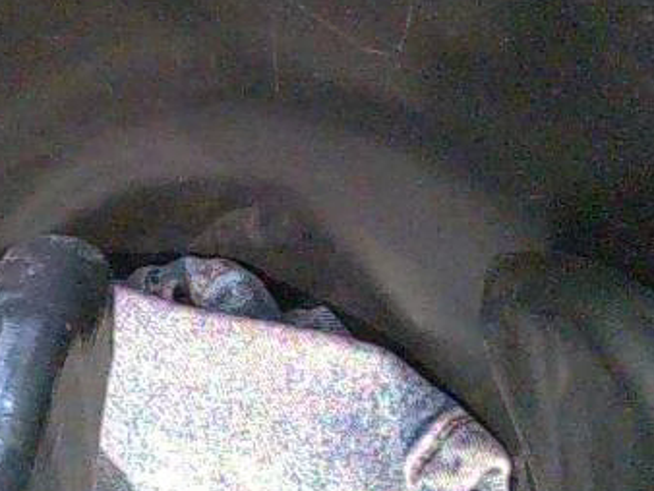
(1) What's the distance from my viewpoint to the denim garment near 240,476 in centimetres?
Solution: 20.9
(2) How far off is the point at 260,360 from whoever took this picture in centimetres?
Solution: 20.9
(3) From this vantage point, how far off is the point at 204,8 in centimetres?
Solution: 12.4
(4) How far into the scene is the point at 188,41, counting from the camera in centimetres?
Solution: 14.0
